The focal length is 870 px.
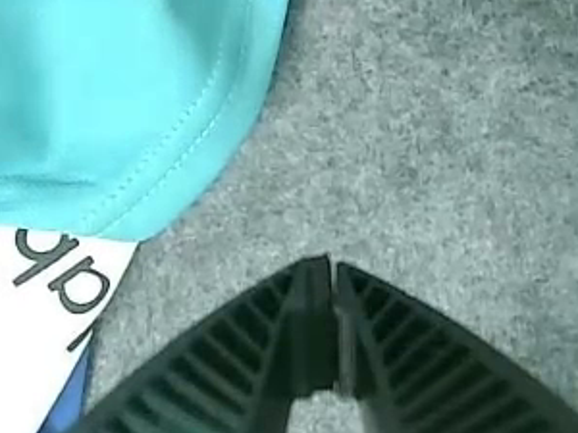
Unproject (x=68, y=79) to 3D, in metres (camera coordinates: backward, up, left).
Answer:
(-0.199, 0.031, 0.049)

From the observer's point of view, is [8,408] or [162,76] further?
[8,408]

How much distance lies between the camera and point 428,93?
0.230 m

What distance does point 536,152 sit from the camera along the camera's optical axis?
0.229 metres

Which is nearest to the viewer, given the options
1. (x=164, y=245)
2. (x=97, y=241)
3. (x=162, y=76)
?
(x=162, y=76)

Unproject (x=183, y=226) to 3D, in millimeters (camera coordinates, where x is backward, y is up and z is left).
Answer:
(-247, -2, 29)

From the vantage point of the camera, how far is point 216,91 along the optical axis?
0.203m

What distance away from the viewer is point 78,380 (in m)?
0.257

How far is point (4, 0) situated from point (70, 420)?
0.124m

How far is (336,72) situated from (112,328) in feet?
0.316

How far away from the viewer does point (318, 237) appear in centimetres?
24.2

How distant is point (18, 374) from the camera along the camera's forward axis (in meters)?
0.229

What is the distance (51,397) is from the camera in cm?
23.7

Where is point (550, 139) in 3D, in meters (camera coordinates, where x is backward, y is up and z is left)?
(-0.228, 0.020, -0.070)

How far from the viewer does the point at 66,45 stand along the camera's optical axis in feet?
0.643

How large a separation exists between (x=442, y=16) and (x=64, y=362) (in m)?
0.132

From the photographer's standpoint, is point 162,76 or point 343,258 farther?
point 343,258

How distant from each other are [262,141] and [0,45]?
2.87 inches

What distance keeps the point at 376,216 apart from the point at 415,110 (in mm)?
31

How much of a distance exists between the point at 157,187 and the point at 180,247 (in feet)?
0.130

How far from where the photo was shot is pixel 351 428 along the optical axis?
0.249 meters

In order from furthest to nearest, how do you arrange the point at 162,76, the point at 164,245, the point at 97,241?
the point at 164,245 > the point at 97,241 > the point at 162,76

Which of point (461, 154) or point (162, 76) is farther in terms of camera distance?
point (461, 154)
